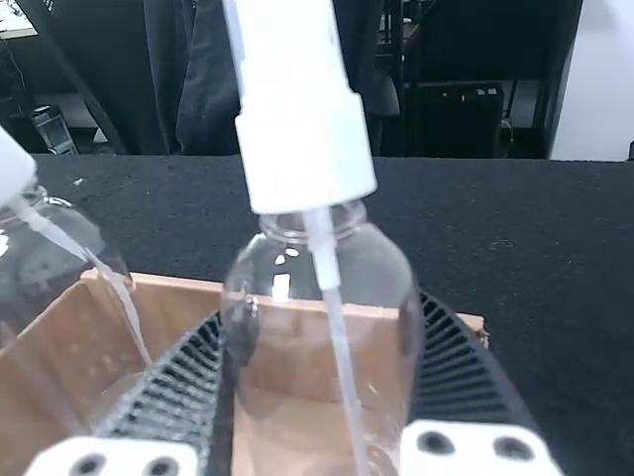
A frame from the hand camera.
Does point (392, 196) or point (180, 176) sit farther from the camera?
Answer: Point (180, 176).
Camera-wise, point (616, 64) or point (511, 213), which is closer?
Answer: Closer: point (511, 213)
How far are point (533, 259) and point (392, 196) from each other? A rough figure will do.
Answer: Close to 3 inches.
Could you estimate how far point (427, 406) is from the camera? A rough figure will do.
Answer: Close to 3 inches.
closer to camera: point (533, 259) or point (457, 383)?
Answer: Point (457, 383) is the nearer one.
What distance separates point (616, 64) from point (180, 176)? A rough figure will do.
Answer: About 55 inches, straight-line.
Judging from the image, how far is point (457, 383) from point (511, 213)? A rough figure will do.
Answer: roughly 7 inches
